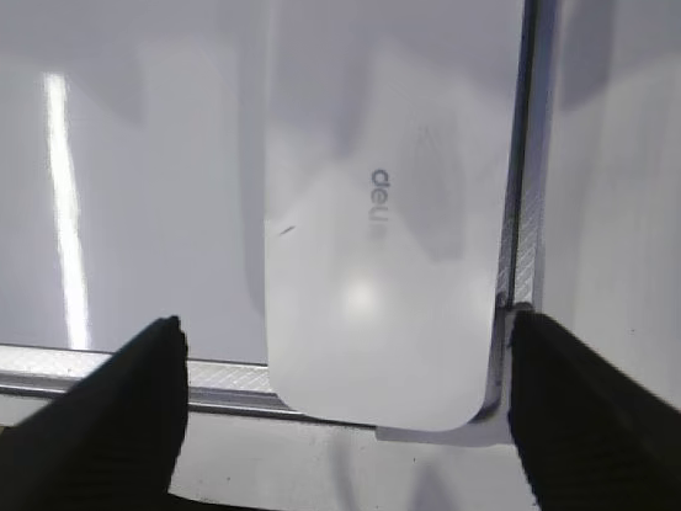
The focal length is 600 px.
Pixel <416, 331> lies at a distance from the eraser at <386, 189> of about 4 centimeters.
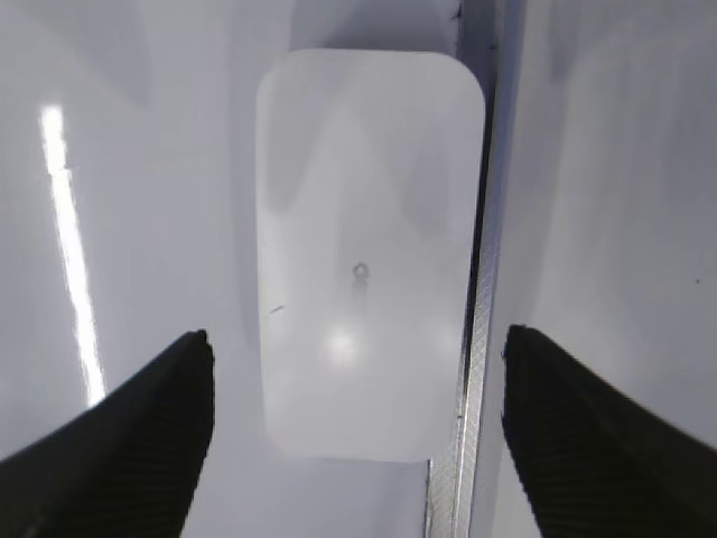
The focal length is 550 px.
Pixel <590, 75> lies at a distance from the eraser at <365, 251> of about 9 centimeters.
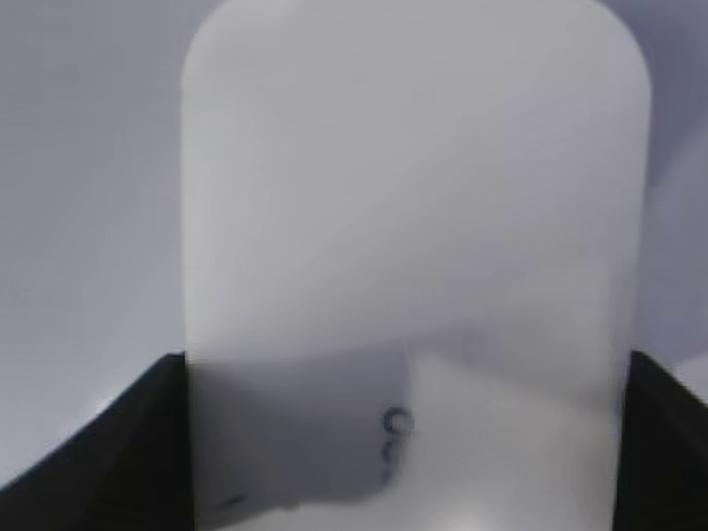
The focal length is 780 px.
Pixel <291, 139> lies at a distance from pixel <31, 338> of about 9 centimeters.
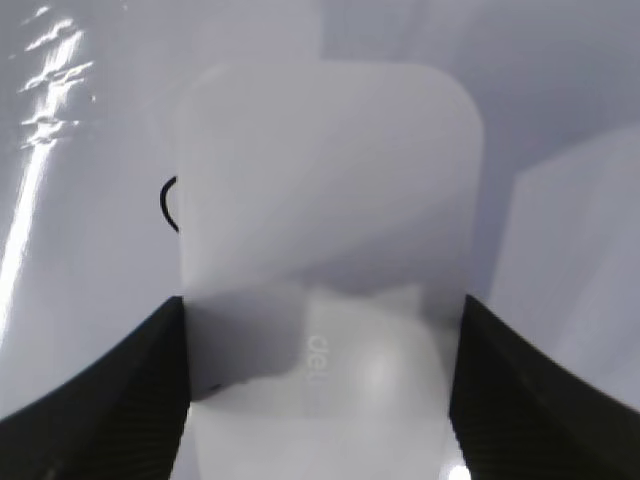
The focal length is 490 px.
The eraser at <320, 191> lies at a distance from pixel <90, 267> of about 15 centimeters.
